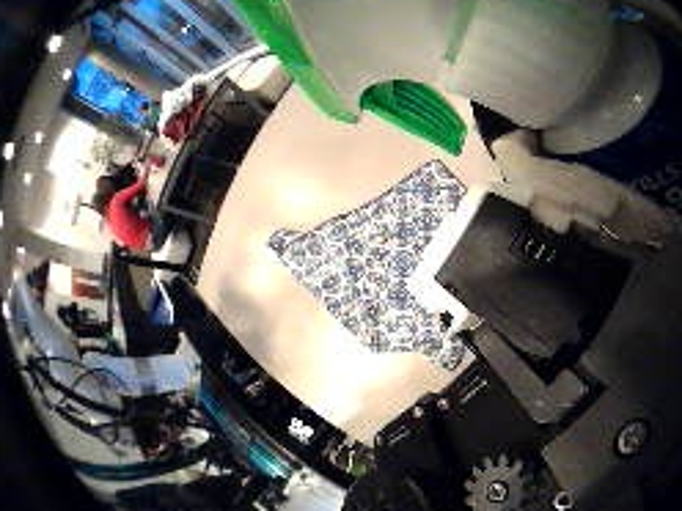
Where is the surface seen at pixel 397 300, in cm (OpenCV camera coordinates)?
(7.2, 6.1, 26.3)

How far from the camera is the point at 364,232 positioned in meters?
0.336

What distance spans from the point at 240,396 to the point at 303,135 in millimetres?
636

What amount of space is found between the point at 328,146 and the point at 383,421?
1.772 feet

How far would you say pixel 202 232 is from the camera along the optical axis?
1794 millimetres

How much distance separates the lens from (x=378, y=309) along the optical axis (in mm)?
272

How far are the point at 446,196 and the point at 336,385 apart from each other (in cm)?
36.0

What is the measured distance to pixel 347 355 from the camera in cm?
33.4

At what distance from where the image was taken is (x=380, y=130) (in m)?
0.366

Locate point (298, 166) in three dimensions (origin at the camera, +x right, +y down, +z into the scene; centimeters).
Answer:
(-10.3, -20.2, 45.3)

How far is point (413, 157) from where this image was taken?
32.6 centimetres

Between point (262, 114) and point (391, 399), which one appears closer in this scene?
point (391, 399)

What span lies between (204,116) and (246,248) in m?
1.226

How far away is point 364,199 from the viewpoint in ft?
1.182

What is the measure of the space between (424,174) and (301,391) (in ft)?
1.487

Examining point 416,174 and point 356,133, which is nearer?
point 416,174

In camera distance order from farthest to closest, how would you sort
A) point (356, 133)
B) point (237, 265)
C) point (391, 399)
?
point (237, 265) > point (356, 133) > point (391, 399)

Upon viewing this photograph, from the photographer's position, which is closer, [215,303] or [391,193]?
[391,193]

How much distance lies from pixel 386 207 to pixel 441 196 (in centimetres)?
9.3

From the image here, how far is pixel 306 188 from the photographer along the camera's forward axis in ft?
1.409

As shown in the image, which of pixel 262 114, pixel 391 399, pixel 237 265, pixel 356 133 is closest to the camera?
pixel 391 399

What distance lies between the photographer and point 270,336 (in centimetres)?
41.6

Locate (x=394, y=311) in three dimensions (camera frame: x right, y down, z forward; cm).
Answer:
(6.8, 7.5, 26.1)
